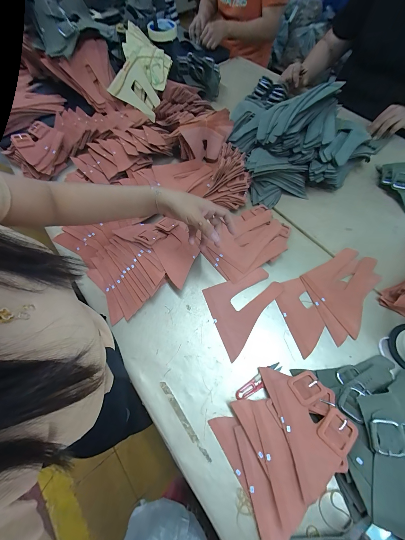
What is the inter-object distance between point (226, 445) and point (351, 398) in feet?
0.733

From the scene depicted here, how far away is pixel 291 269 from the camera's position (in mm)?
507

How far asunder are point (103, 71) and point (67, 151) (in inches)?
12.33

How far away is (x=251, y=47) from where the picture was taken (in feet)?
3.502

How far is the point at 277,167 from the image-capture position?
1.817ft

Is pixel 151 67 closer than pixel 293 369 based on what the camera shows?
No

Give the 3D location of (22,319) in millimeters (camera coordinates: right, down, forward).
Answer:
(-168, 46, 202)

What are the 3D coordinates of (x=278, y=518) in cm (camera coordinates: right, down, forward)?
(11.1, 36.0, 31.3)

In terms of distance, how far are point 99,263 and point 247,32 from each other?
1297 millimetres

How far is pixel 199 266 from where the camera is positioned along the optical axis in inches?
20.57

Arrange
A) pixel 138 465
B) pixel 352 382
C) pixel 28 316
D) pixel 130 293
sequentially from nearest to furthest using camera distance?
pixel 28 316
pixel 352 382
pixel 130 293
pixel 138 465

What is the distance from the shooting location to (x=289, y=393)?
38.1 centimetres

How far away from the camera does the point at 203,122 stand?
0.611m

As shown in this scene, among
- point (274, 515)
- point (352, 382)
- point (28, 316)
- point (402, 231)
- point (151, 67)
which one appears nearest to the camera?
point (28, 316)

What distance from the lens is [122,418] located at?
0.406 metres

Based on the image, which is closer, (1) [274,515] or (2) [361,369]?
(1) [274,515]

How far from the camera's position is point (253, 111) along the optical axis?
0.654 meters

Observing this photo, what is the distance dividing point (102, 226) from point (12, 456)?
489mm

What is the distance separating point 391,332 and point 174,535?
1.847 feet

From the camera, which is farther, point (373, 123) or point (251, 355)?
point (373, 123)

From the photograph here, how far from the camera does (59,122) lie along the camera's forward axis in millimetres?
682

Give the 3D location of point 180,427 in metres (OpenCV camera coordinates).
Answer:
(-0.040, 0.281, 0.385)

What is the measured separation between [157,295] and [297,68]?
2.857 feet
